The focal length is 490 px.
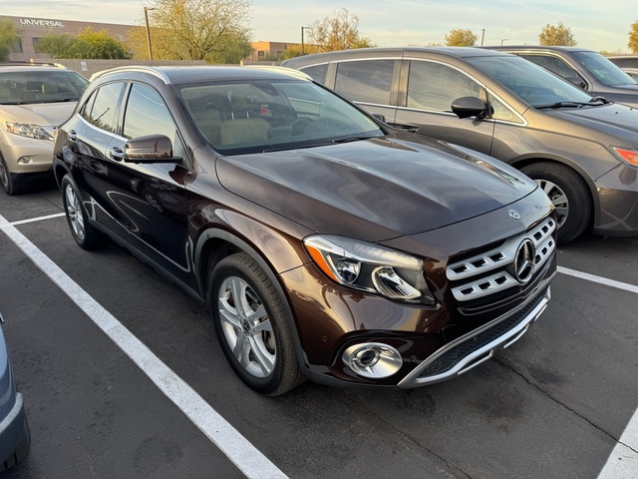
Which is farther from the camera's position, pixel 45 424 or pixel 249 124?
pixel 249 124

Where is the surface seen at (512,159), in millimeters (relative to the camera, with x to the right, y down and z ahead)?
(1821, -754, 4594)

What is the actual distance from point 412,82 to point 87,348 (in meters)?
4.12

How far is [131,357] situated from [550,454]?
236 centimetres

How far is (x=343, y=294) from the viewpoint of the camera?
6.72 feet

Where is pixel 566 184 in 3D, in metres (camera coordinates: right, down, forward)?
(2.20, -0.49, 4.34)

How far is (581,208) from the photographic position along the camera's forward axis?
4297 mm

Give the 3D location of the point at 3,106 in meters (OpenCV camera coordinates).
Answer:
(-4.36, -1.84, 6.76)

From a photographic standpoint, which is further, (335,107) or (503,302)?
(335,107)

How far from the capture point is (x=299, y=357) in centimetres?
224

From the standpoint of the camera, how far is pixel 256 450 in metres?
2.28

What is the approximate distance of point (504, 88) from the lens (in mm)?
4707

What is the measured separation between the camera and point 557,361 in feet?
9.46

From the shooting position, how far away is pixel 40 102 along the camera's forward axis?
7.25 m

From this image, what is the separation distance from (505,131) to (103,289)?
3840 millimetres

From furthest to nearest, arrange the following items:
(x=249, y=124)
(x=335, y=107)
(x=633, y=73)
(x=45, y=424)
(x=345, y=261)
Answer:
(x=633, y=73)
(x=335, y=107)
(x=249, y=124)
(x=45, y=424)
(x=345, y=261)

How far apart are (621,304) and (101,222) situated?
4106 millimetres

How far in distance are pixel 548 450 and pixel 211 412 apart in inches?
64.4

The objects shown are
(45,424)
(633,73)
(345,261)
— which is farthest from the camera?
(633,73)

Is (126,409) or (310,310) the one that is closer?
(310,310)

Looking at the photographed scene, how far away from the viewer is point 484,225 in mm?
2268

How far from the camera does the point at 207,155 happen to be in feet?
9.08

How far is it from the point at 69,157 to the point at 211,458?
326 cm
